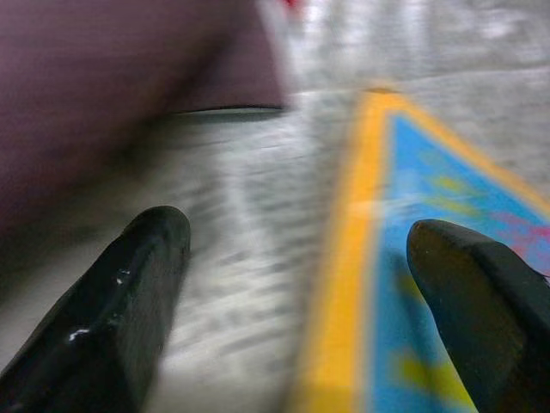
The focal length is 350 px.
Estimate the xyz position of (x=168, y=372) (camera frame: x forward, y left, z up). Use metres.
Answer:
(0.079, 0.025, -0.039)

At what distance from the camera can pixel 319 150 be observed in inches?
5.08

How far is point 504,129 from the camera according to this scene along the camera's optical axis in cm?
19.3

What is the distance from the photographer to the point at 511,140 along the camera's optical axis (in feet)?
0.622

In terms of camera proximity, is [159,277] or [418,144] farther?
[418,144]

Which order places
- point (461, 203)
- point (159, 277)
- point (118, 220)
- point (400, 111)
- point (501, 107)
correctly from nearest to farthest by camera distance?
point (159, 277)
point (118, 220)
point (461, 203)
point (400, 111)
point (501, 107)

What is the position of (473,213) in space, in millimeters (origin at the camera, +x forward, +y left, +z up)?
(133, -76, -3)

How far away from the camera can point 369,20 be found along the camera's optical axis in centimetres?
19.1

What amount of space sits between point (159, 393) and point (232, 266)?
3.6cm

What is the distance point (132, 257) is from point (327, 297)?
0.054 m

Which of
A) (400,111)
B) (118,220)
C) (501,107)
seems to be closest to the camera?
(118,220)

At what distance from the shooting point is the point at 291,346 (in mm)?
89

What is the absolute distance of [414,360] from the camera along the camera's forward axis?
9.1cm

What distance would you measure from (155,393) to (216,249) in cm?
4.0

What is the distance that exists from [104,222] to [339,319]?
70 millimetres

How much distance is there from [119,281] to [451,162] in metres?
0.140

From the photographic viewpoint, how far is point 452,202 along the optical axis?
5.22 inches

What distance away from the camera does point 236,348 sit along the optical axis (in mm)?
87

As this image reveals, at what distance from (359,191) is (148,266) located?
0.255 feet

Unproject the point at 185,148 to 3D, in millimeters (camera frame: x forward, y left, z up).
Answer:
(116, 31, 19)

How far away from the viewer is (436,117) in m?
0.168

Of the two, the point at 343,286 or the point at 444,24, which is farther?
the point at 444,24

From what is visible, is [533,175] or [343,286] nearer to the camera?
[343,286]
